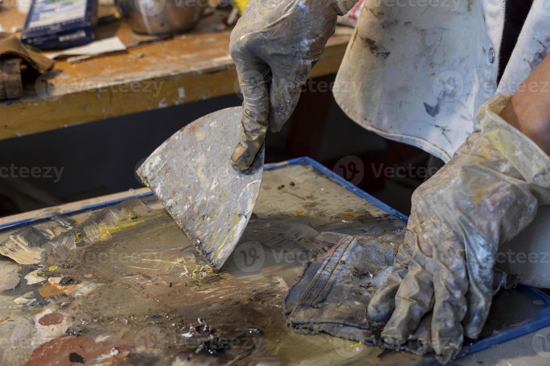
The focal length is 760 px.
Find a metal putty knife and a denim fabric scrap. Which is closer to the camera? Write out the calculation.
Metal putty knife: pixel (206, 183), depth ≈ 69.0 cm
Denim fabric scrap: pixel (342, 288), depth ≈ 60.9 cm
Compare the depths: 60.9 < 69.0
Closer: denim fabric scrap
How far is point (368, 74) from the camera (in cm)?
76.5
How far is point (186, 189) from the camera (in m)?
0.702
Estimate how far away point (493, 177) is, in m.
0.563
